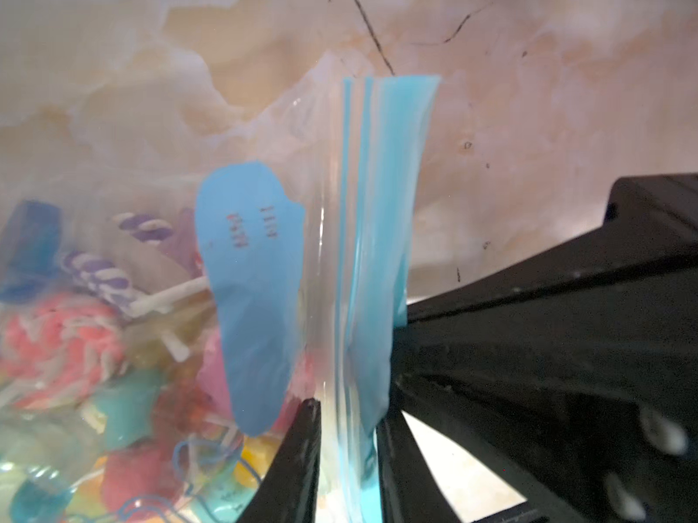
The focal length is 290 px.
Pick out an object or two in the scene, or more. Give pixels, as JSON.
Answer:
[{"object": "zip strip", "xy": [380, 227]}]

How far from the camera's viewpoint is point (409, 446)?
7.4 cm

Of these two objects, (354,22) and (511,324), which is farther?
(354,22)

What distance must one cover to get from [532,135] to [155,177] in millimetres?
137

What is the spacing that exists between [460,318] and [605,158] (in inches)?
4.65

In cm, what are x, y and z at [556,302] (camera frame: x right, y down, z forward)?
(4.5, 0.8, 6.5)

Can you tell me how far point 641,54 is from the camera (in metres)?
0.123

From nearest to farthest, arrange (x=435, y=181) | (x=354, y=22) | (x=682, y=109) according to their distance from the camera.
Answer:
1. (x=354, y=22)
2. (x=435, y=181)
3. (x=682, y=109)

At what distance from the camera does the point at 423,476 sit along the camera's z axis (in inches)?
2.60

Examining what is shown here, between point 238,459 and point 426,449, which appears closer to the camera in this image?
point 238,459

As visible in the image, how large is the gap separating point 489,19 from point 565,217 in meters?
0.085

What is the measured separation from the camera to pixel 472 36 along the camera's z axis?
100 millimetres

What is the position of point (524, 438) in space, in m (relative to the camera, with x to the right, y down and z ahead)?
(0.047, 0.045, 0.082)

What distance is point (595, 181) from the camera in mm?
134

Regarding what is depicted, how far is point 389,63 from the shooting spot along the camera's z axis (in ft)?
0.310

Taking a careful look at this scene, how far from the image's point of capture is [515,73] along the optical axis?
109 millimetres

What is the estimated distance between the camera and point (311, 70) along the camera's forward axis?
8.8cm

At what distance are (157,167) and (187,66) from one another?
2.8 centimetres
